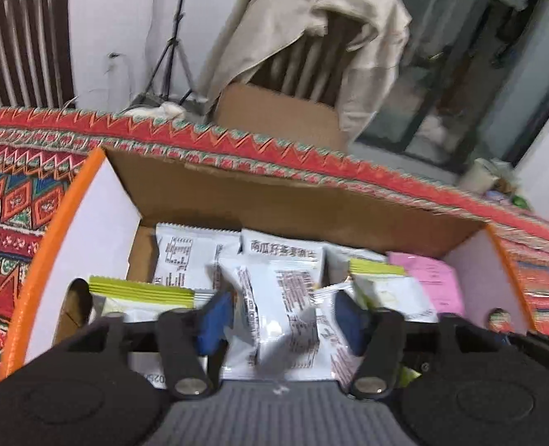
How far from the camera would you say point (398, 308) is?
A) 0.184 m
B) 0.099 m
A)
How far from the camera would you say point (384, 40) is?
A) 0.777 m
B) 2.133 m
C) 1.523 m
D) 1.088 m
A)
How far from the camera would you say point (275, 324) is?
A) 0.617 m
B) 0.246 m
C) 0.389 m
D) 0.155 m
D)
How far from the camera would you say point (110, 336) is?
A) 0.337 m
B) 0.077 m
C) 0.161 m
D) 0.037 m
B)
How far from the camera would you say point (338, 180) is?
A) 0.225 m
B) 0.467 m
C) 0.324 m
C)
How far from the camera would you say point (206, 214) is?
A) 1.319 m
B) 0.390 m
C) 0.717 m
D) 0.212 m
D)
